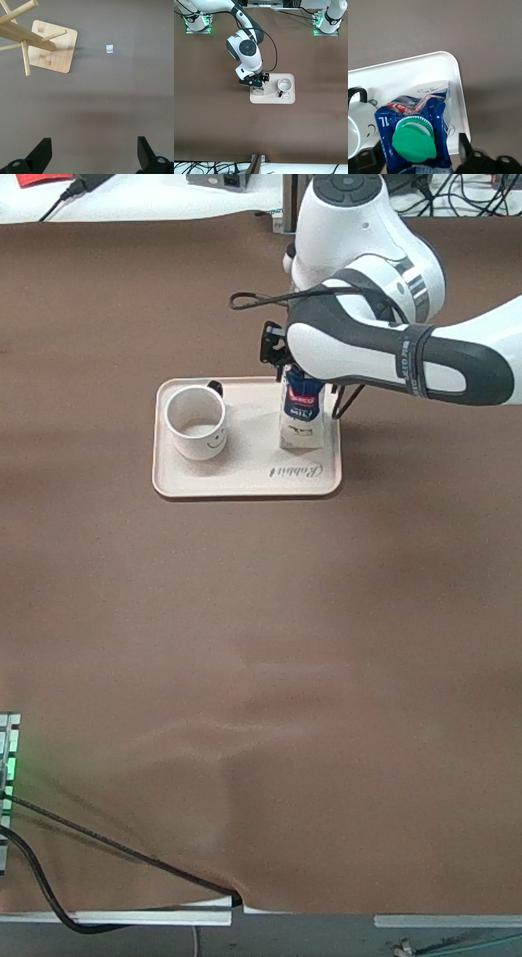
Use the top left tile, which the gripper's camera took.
**Find the gripper displacement, left-right and up-down in the camera view, that aligns it with the rack at (54, 49). [millimetres] Return JSON. Use signs: + is right and up.**
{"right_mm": -170, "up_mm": 159}

**Estimate the distance from the camera to the rack at (54, 49). [millimetres] Return JSON.**
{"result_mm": 528}

